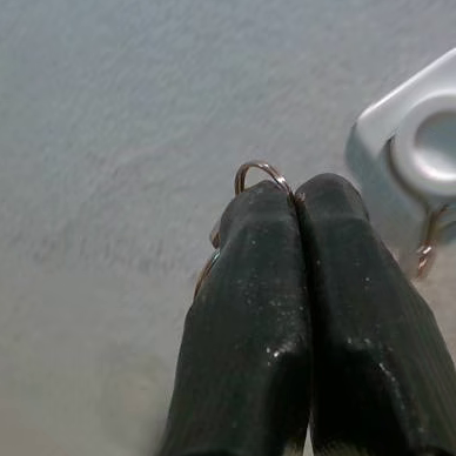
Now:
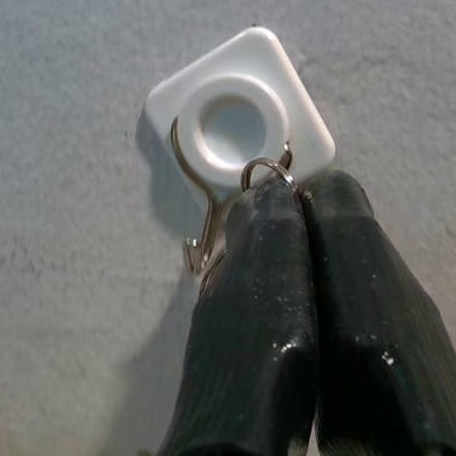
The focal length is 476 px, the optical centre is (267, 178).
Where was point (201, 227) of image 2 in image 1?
[418, 236]
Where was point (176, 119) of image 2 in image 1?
[390, 138]
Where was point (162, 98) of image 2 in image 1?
[371, 120]
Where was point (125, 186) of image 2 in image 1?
hidden
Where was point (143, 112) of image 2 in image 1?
[352, 134]
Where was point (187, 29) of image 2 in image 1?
[393, 55]
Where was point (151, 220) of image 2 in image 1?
hidden
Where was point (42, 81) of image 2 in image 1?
[255, 116]
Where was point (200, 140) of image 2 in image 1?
[414, 155]
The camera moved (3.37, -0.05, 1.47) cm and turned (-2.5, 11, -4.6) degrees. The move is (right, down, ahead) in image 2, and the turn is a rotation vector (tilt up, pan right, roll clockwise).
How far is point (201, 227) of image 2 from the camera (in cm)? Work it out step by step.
Same point in image 1: (418, 236)
Lens distortion: small
With the camera's turn undone = (418, 236) rotated by (2.5, -11, 4.6) degrees = (318, 221)
Parallax in x = 318 − 201 = 117 px
Pixels from centre = 318 − 267 = 51 px
Depth = (focal length × move right − pixels from centre × move ahead) ÷ parallax = (476 × 3.37 − 51 × 1.47) ÷ 117 = (1604.12 − 74.97) ÷ 117 = 1529.15 ÷ 117 = 13.1 cm
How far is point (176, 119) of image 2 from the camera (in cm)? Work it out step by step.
Same point in image 1: (390, 138)
Lens distortion: small
With the camera's turn undone = (390, 138) rotated by (2.5, -11, 4.6) degrees = (300, 125)
Parallax in x = 300 − 176 = 124 px
Pixels from centre = 300 − 267 = 33 px
Depth = (focal length × move right − pixels from centre × move ahead) ÷ parallax = (476 × 3.37 − 33 × 1.47) ÷ 124 = (1604.12 − 48.51) ÷ 124 = 1555.61 ÷ 124 = 12.5 cm
